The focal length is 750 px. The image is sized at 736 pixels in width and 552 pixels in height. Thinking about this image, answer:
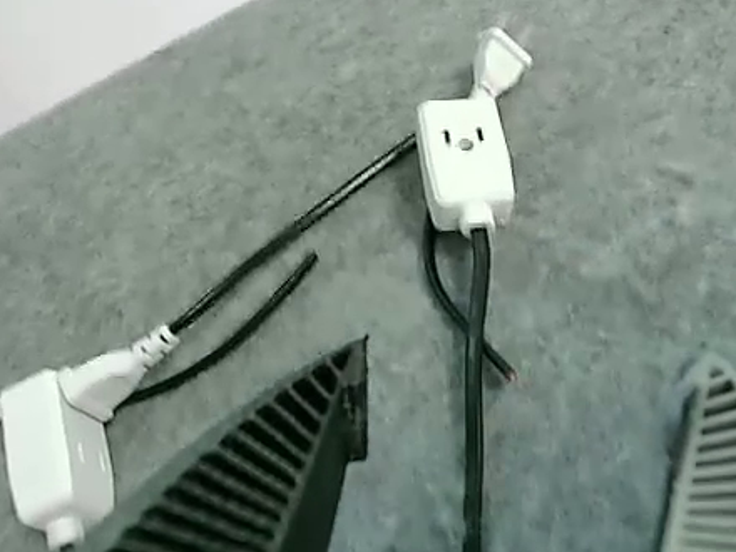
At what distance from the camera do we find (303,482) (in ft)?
0.326

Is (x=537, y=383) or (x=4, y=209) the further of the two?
(x=4, y=209)

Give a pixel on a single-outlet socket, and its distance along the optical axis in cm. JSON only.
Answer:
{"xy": [464, 156], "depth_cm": 24.9}

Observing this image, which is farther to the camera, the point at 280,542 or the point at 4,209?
the point at 4,209

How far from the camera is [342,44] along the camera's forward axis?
1.187 feet

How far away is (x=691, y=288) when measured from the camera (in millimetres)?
217

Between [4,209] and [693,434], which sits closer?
[693,434]

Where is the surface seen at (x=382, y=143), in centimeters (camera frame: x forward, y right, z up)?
(30.7, 0.6, 5.4)

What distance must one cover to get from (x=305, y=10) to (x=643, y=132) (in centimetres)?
20.8

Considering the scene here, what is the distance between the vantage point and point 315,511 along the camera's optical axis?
105 millimetres

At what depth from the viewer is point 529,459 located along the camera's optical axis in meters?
0.205

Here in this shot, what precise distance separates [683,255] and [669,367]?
0.127ft

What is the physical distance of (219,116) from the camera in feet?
1.191

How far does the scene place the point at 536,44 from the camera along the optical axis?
30.9 cm

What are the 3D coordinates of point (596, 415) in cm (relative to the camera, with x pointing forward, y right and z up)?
(20.5, 6.2, -3.8)

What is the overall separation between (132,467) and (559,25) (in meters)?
0.236

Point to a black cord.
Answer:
[472,398]

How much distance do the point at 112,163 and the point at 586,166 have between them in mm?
230

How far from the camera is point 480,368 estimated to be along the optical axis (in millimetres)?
218
